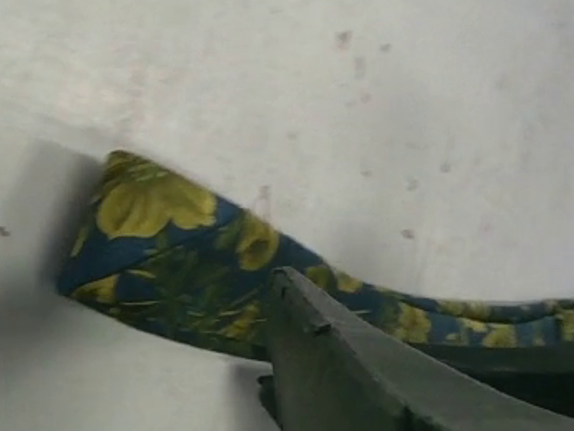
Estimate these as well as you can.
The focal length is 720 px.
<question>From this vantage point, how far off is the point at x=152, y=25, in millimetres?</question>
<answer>188</answer>
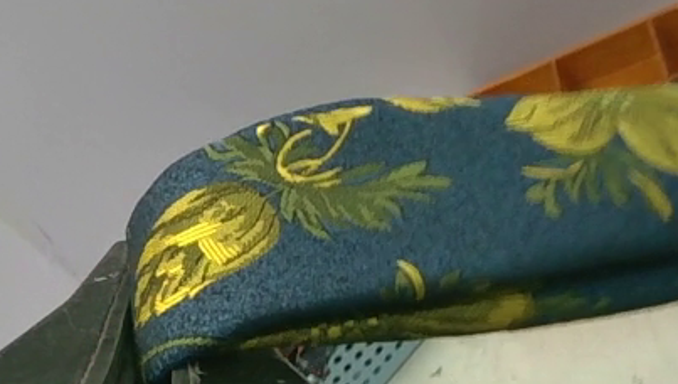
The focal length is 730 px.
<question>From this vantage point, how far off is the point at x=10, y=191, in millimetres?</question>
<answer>877</answer>
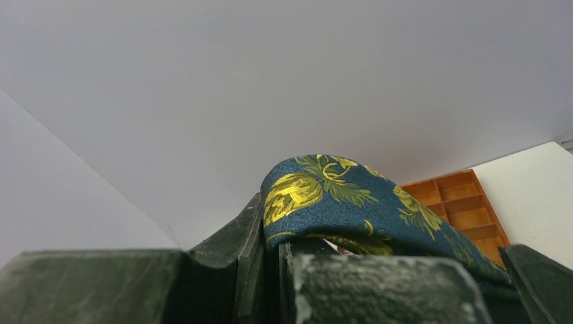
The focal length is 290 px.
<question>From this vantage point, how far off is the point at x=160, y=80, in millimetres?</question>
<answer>657</answer>
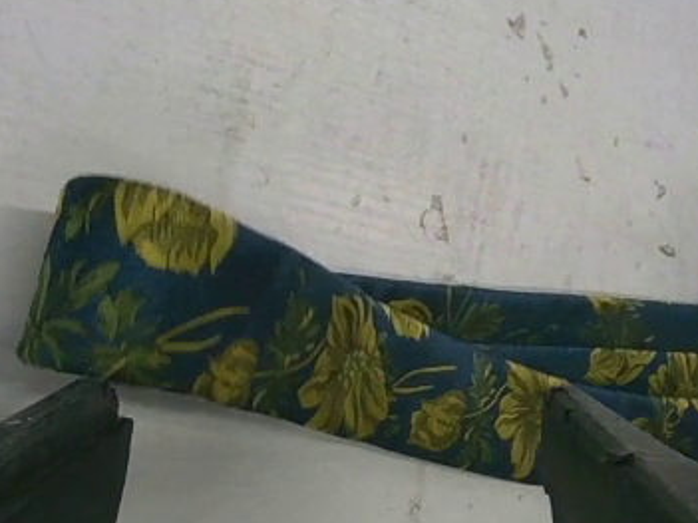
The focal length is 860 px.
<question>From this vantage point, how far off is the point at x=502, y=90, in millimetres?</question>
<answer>278</answer>
